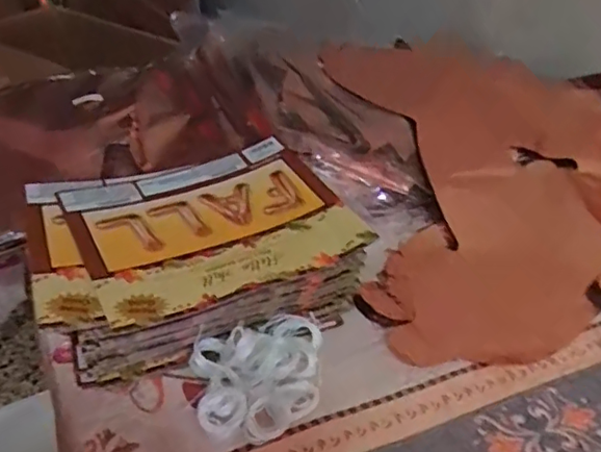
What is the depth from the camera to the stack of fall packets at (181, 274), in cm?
46.4
